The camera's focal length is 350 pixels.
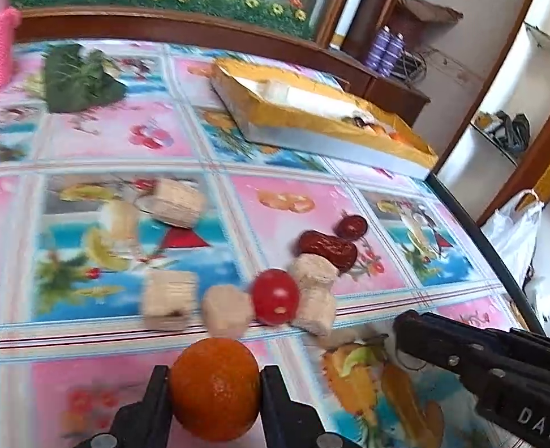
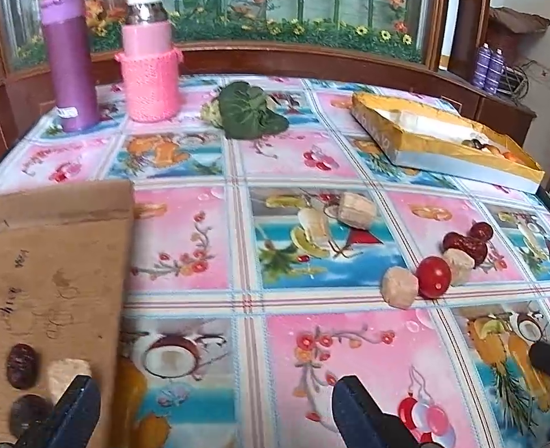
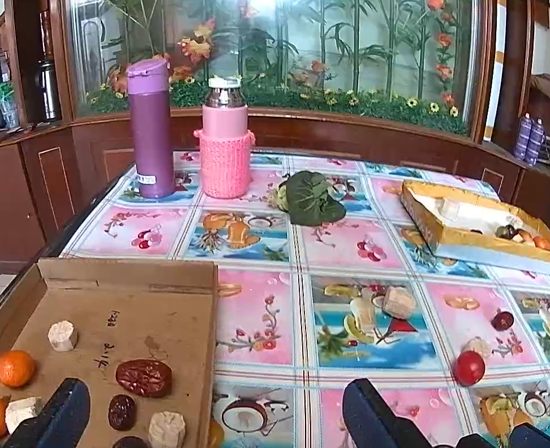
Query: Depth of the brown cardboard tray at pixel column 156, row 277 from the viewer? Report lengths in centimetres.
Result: Looks like 32.9 centimetres.
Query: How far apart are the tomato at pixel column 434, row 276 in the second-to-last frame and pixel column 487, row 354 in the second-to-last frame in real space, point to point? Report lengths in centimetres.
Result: Looks like 7.2 centimetres.
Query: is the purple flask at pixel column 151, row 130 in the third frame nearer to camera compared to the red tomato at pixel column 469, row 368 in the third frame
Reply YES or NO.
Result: NO
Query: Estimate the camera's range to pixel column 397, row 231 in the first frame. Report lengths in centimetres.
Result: Roughly 33.3 centimetres.
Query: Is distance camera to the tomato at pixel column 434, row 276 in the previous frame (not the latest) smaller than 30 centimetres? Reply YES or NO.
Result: YES
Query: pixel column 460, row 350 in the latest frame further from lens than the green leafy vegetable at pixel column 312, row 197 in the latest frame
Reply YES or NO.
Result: NO
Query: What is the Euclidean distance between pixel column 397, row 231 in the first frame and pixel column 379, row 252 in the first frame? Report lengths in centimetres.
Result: Straight line: 5.4 centimetres.
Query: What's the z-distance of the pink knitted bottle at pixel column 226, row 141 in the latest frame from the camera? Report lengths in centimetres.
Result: The pink knitted bottle at pixel column 226, row 141 in the latest frame sits about 49.7 centimetres away.
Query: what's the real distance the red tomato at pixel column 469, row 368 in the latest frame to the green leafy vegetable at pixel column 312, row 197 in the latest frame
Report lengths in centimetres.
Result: My estimate is 31.2 centimetres.
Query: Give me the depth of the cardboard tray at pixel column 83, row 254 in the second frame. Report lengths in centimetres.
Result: Roughly 23.7 centimetres from the viewpoint.
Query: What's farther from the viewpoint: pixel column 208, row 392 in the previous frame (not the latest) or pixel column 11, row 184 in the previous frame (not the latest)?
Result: Pixel column 11, row 184 in the previous frame (not the latest), I'd say.
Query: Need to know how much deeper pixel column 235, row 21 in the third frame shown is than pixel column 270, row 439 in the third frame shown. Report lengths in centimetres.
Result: My estimate is 100.7 centimetres.
